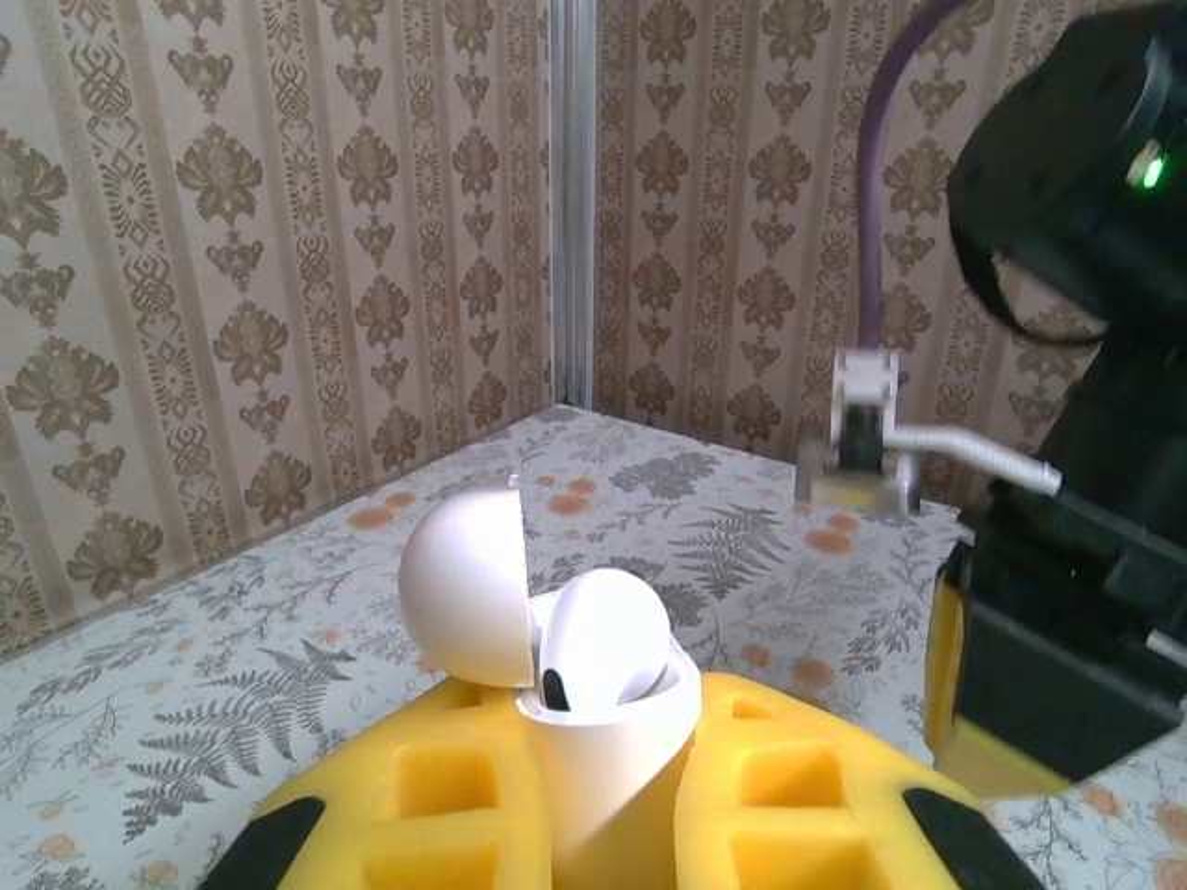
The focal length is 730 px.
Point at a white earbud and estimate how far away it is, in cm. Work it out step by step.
Location: (607, 631)
Opposite edges: (542, 637), (668, 646)
Size in pixels = √((668 - 542)² + (646 - 637)²) = 126 px
Actual size ≈ 1.5 cm
Distance from the camera = focal length × actual size / size in pixels = 730 × 1.5 / 126 = 8.7 cm
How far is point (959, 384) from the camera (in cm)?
71.4
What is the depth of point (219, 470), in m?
0.614
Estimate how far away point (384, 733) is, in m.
0.072
